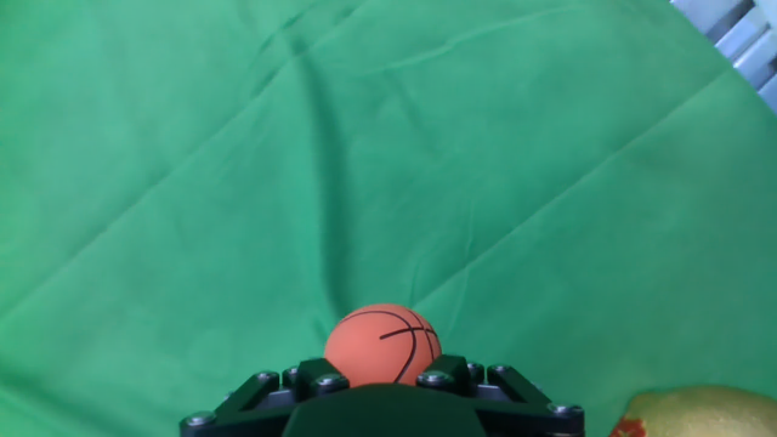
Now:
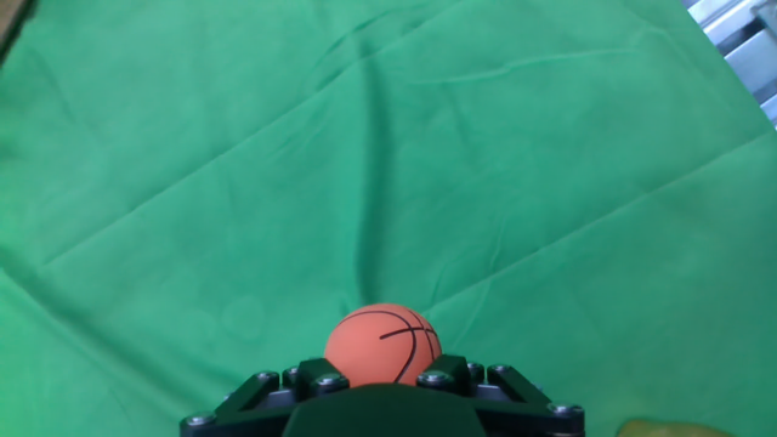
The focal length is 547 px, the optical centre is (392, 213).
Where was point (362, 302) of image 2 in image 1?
[336, 316]
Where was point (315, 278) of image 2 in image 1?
[281, 298]
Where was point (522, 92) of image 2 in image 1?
[470, 68]
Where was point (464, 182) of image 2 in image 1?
[424, 171]
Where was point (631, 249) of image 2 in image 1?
[609, 213]
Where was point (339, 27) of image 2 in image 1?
[266, 27]
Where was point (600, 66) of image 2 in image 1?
[545, 28]
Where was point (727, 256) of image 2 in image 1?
[708, 205]
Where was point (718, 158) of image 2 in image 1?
[681, 105]
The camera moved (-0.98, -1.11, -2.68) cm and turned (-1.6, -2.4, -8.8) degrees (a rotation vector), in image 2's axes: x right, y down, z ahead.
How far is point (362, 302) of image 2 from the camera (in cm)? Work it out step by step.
In image 1: (336, 316)
Lens distortion: small
With the camera's turn undone = (336, 316) rotated by (1.6, 2.4, 8.8) degrees = (345, 292)
Parallax in x = 345 - 362 = -17 px
Pixels from centre = 345 - 392 = -47 px
Depth = (focal length * move right - pixels from centre * move ahead) / parallax = (547 * (-0.98) - (-47) * (-2.68)) / (-17) = (-536.06 - 125.96) / (-17) = -662.02 / (-17) = 38.9 cm
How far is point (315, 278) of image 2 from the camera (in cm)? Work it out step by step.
In image 1: (281, 298)
Lens distortion: small
With the camera's turn undone = (281, 298) rotated by (1.6, 2.4, 8.8) degrees = (295, 266)
Parallax in x = 295 - 315 = -20 px
Pixels from centre = 295 - 392 = -97 px
Depth = (focal length * move right - pixels from centre * move ahead) / parallax = (547 * (-0.98) - (-97) * (-2.68)) / (-20) = (-536.06 - 259.96) / (-20) = -796.02 / (-20) = 39.8 cm
